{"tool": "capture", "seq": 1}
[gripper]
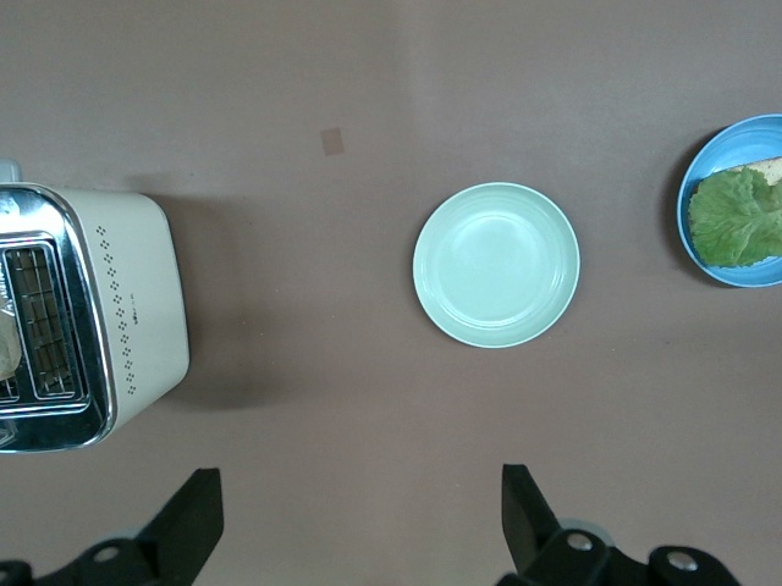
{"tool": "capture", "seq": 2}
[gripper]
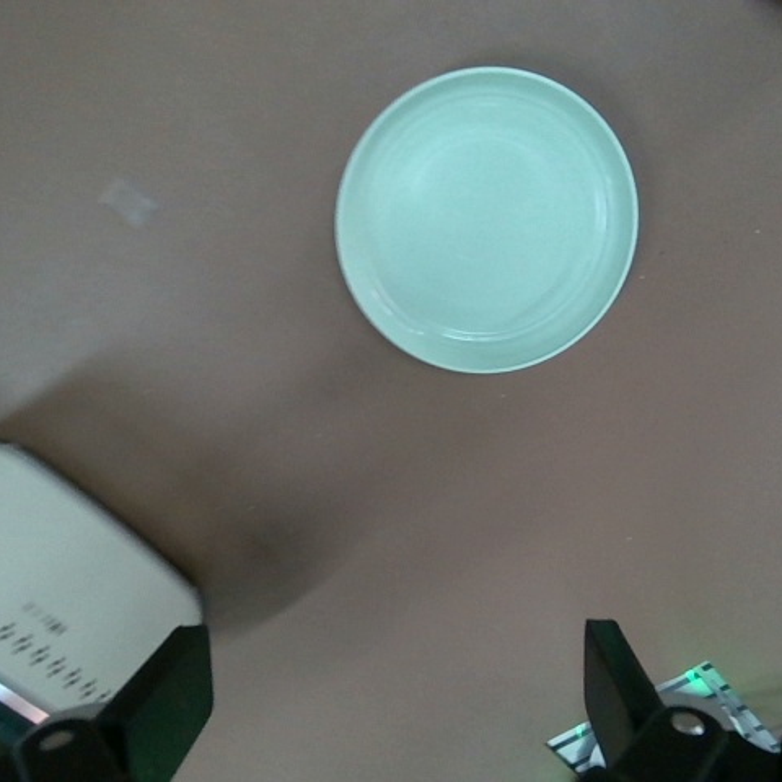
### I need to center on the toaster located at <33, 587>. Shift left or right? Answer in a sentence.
The toaster located at <33, 587> lies to the gripper's left.

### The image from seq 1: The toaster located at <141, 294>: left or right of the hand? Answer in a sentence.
Measured against the claw, the toaster located at <141, 294> lies left.

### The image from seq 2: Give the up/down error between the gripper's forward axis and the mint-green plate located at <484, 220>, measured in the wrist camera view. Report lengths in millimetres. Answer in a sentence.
To line the gripper up with the mint-green plate located at <484, 220> in its own frame, it must move 159 millimetres up.

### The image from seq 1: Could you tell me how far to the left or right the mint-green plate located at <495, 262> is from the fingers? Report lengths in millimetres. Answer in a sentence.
In the left-right direction, the mint-green plate located at <495, 262> is displaced from the claw by 132 millimetres to the right.

